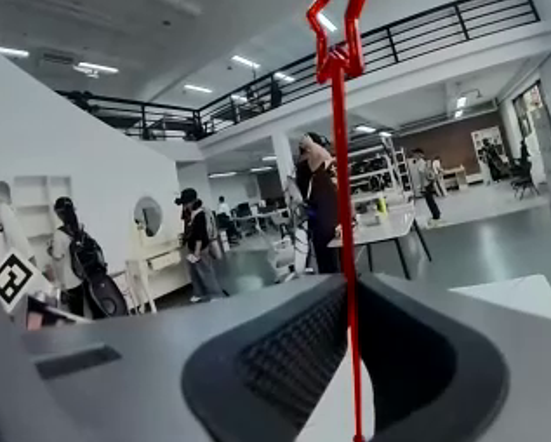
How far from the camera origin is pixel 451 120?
5.229 m

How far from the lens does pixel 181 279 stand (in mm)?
4388

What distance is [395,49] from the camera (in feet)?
11.741

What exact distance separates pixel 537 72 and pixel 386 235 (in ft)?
16.664

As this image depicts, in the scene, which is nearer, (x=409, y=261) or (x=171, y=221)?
(x=409, y=261)

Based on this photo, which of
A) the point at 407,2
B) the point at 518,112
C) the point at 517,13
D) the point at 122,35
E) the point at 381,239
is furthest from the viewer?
the point at 122,35

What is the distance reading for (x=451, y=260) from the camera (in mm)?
2621

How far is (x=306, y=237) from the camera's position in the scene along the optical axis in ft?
7.789

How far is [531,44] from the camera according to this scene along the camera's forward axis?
2053 millimetres

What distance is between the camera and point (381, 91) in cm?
371.6

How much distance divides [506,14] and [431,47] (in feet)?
4.867

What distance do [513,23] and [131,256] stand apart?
688.9cm

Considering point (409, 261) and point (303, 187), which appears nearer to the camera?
point (303, 187)

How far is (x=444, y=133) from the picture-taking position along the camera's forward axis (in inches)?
215.96

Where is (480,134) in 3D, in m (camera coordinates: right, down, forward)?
(4.937, -1.908, 4.828)

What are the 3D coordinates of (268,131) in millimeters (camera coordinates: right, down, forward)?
(-193, -1769, 5159)

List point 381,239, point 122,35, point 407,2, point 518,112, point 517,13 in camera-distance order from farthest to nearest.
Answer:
point 122,35
point 518,112
point 407,2
point 517,13
point 381,239

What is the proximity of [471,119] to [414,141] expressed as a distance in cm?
165.0

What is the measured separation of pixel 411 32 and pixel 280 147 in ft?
10.953

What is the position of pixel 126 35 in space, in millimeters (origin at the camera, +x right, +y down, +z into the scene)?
(-4196, -4335, 5628)

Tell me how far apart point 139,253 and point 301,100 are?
141.30 inches

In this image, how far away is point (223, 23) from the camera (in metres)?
5.461

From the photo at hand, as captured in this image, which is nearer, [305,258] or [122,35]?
[305,258]
